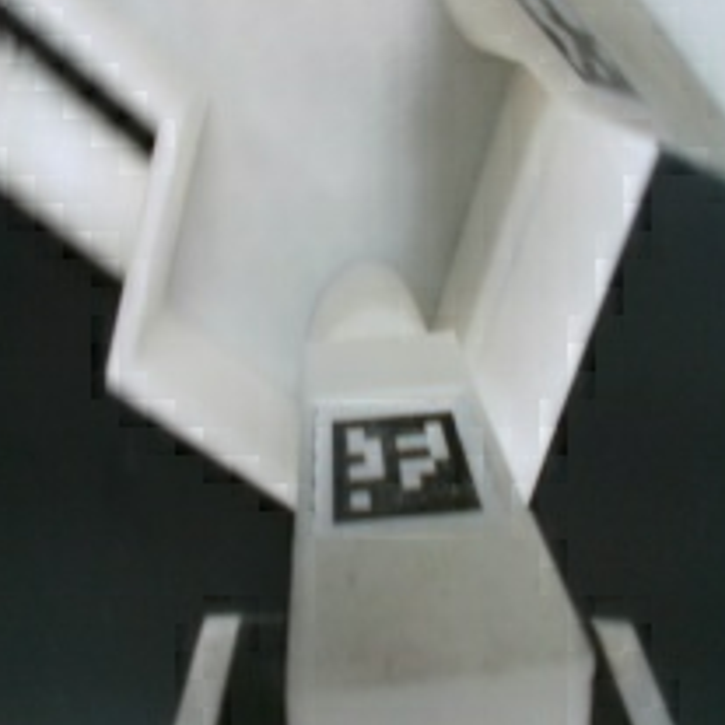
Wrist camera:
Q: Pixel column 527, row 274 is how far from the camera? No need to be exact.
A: ~12 cm
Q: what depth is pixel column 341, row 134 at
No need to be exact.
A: ~13 cm
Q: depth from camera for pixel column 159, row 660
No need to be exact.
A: ~16 cm
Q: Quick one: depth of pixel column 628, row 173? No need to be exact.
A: ~11 cm
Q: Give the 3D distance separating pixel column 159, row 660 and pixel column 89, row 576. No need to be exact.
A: ~2 cm
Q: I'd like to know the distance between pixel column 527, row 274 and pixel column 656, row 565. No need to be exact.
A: ~9 cm
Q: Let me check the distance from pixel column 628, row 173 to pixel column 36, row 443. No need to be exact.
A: ~15 cm
